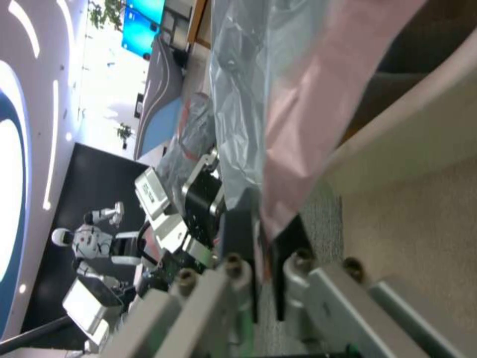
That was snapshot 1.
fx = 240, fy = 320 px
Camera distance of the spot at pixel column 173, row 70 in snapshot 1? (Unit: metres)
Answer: 6.413 m
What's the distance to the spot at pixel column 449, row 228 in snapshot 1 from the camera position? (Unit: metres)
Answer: 0.385 m
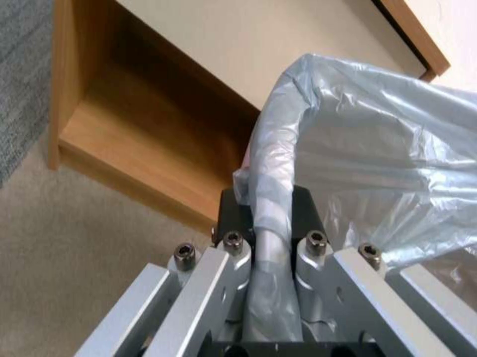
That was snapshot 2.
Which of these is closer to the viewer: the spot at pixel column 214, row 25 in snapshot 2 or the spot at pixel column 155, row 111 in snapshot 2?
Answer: the spot at pixel column 214, row 25 in snapshot 2
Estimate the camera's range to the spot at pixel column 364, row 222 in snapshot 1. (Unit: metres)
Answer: 0.532 m
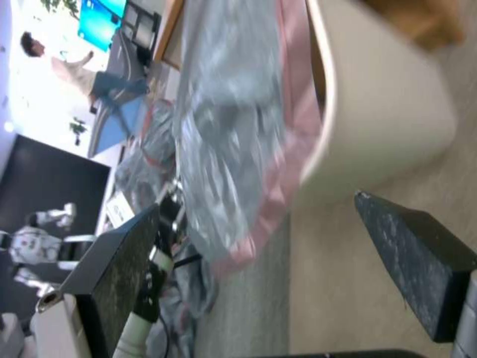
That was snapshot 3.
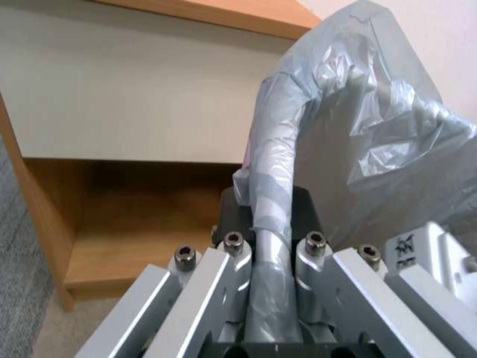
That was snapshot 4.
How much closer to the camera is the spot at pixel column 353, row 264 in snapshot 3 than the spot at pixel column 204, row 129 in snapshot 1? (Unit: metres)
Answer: 0.518 m
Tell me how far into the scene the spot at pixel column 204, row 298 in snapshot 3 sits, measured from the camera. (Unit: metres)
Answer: 0.921 m
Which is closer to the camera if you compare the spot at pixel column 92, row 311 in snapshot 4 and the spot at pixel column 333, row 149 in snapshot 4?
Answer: the spot at pixel column 333, row 149 in snapshot 4
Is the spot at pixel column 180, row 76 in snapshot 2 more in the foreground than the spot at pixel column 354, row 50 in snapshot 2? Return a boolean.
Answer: false
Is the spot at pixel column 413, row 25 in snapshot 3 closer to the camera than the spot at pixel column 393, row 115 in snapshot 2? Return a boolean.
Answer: false
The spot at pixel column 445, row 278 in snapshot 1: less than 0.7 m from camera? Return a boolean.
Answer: true
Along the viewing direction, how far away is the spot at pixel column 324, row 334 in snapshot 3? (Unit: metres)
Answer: 0.511 m
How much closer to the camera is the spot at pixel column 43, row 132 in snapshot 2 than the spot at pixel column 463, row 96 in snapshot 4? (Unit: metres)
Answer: 0.463 m
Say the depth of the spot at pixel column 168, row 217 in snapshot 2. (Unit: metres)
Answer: 0.488 m
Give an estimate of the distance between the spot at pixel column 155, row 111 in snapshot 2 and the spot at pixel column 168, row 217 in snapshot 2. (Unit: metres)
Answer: 0.167 m
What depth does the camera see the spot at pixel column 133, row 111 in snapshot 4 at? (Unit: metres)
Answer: 0.300 m
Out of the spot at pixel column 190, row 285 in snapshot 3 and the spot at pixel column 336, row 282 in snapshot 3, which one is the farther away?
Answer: the spot at pixel column 190, row 285 in snapshot 3
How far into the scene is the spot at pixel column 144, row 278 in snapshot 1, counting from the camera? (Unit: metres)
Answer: 0.432 m
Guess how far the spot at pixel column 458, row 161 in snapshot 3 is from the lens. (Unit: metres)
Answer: 0.394 m
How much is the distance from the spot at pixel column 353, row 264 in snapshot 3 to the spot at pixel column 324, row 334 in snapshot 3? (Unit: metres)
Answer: 0.128 m
